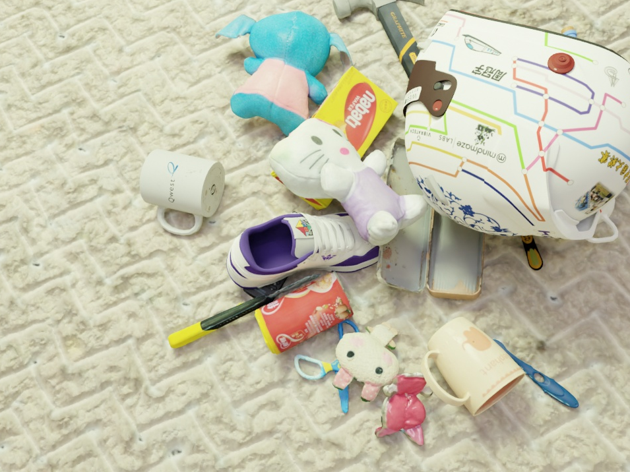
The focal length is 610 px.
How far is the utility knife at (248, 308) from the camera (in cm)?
83.4
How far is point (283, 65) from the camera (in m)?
0.882
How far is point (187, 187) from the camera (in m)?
0.858
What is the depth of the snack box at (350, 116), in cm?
89.3
